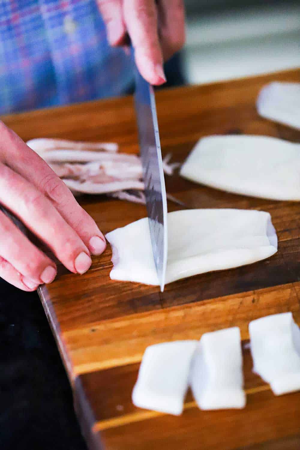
- How much does the raw seafood piece at (193, 244) measure along its longest side?
- around 4.4 in
